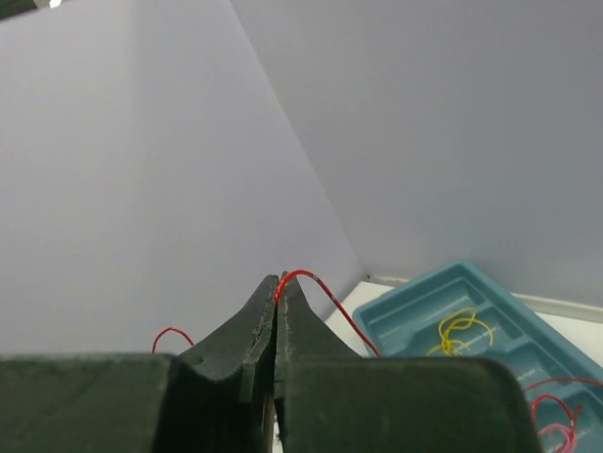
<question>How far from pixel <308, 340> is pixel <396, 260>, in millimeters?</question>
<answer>~1061 mm</answer>
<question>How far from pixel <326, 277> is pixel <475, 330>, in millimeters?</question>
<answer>~435 mm</answer>
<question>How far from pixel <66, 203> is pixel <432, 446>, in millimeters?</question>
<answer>~813 mm</answer>
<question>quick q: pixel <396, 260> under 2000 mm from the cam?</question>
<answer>yes</answer>
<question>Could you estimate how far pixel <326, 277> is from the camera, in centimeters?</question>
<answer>~114.4 cm</answer>
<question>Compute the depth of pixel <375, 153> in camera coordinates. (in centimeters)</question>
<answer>~92.7 cm</answer>
